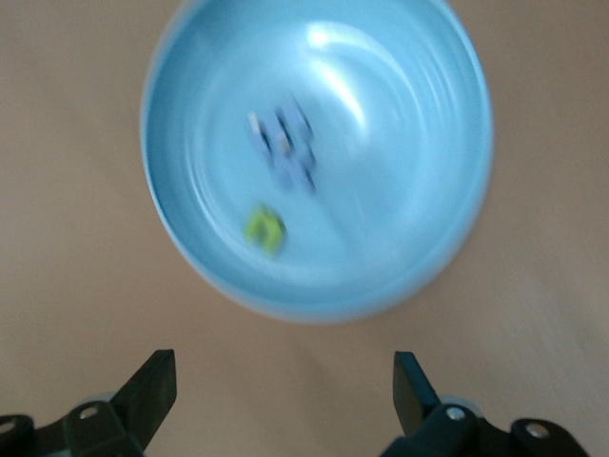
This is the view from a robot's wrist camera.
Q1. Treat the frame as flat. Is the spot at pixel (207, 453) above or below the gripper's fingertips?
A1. below

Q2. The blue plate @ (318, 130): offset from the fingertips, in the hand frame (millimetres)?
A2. 17 mm to the right, 117 mm up, 65 mm forward

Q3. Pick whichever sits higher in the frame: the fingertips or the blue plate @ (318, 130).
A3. the blue plate @ (318, 130)

